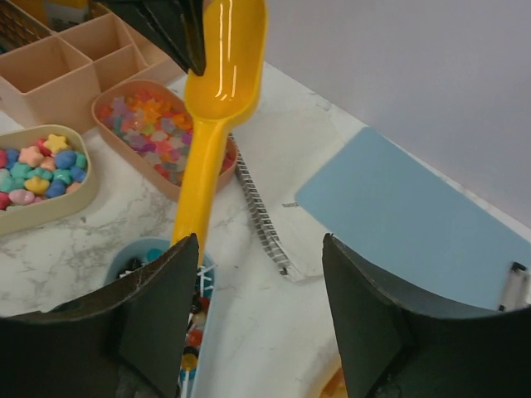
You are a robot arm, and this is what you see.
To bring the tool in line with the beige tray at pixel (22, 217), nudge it left.
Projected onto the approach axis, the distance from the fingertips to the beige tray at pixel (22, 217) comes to 11.4 cm.
